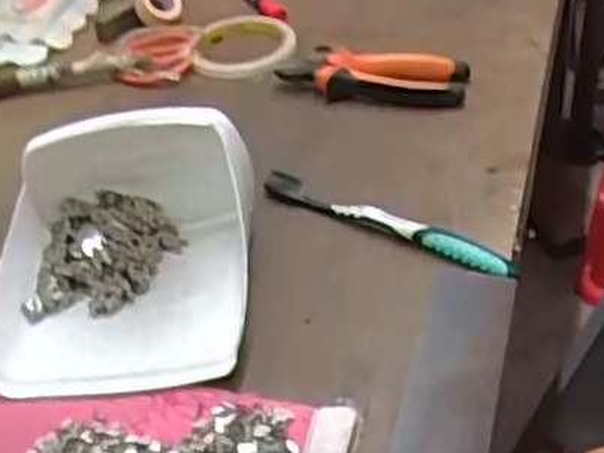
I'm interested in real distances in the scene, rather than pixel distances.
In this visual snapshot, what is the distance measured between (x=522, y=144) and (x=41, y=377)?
365 millimetres

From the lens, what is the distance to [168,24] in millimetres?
855

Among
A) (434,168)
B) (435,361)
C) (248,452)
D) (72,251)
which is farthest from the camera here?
(434,168)

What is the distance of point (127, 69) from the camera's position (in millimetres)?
790

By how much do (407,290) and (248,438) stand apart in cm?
14.5

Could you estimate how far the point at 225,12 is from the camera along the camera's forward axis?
2.855 feet

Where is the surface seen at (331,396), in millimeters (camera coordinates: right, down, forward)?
(16, 93, 519)

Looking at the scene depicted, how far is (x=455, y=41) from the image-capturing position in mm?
781

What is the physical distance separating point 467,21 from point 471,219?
0.850ft

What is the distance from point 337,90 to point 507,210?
0.599 ft

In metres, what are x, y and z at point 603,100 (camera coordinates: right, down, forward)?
(0.550, -0.230, 1.720)

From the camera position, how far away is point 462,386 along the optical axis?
0.506 metres

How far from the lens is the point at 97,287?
569mm

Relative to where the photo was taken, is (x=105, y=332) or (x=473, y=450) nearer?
(x=473, y=450)

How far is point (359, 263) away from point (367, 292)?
25mm

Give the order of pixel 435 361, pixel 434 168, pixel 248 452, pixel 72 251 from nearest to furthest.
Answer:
1. pixel 248 452
2. pixel 435 361
3. pixel 72 251
4. pixel 434 168

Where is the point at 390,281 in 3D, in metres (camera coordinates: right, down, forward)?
(0.054, 0.033, 0.574)

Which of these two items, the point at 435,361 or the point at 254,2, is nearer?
the point at 435,361

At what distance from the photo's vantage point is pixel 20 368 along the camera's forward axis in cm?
52.5

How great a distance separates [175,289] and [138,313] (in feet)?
0.089

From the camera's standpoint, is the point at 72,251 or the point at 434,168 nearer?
the point at 72,251

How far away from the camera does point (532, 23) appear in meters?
0.794

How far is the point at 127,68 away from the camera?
0.791 metres
